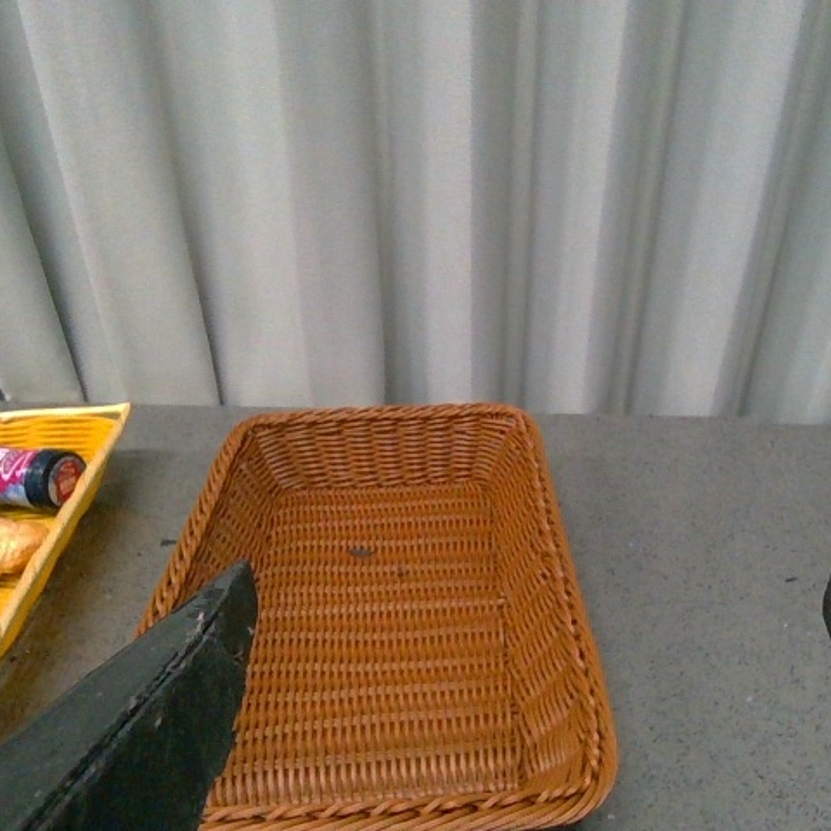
State the gripper-frame displacement from the fingertips to the basket at (425,679). Answer: Left by 1.4 inches, down by 10.7 inches and forward by 8.1 inches.
